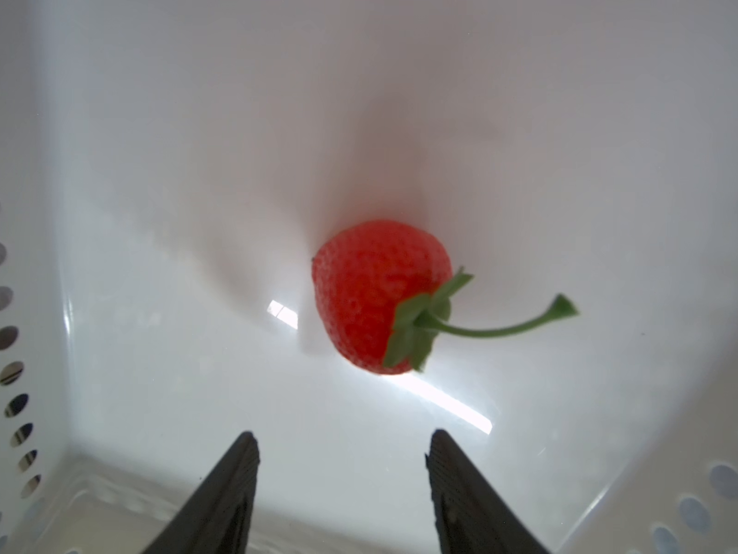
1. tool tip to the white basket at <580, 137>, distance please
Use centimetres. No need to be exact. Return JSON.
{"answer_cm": 11}
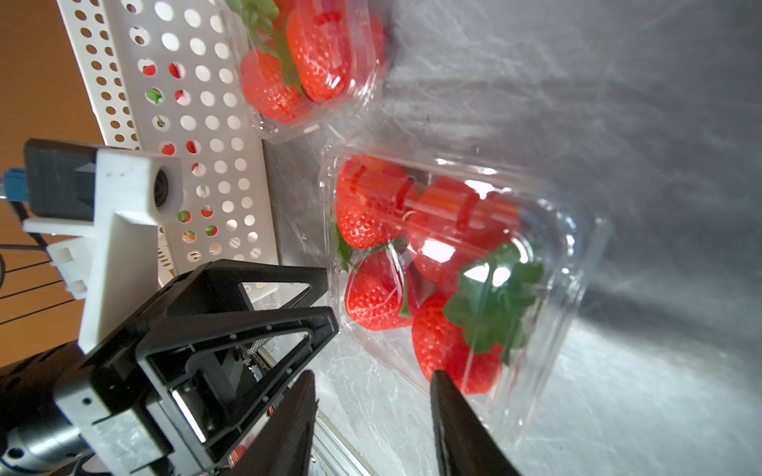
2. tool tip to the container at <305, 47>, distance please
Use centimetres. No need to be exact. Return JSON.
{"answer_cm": 12}
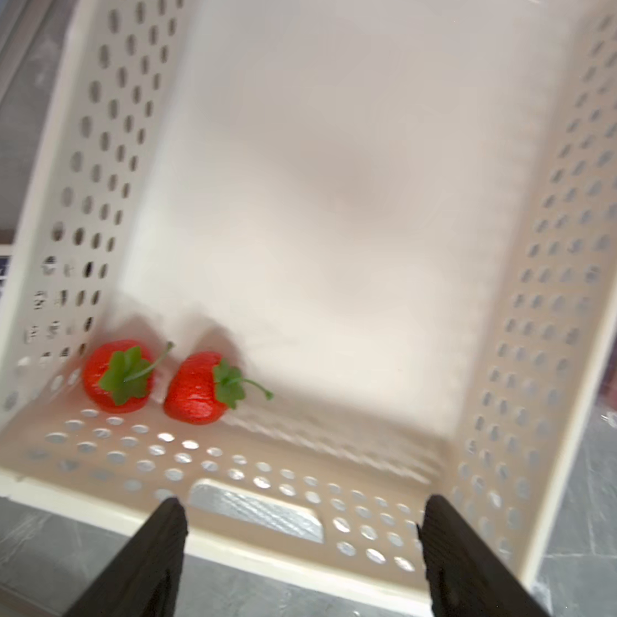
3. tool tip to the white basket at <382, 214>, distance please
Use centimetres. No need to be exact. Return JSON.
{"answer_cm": 18}
